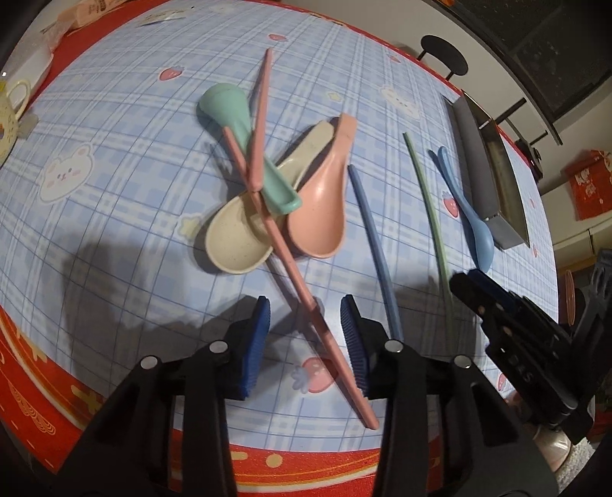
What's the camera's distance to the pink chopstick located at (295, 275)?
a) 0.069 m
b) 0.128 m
b) 0.128 m

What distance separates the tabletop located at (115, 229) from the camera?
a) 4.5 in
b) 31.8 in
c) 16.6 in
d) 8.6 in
a) 4.5 in

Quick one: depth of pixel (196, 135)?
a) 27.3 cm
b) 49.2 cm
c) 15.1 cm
c) 15.1 cm

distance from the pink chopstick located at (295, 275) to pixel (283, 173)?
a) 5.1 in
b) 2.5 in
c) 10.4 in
b) 2.5 in

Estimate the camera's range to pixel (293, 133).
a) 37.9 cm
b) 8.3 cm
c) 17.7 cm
c) 17.7 cm

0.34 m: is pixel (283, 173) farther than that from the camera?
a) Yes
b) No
b) No

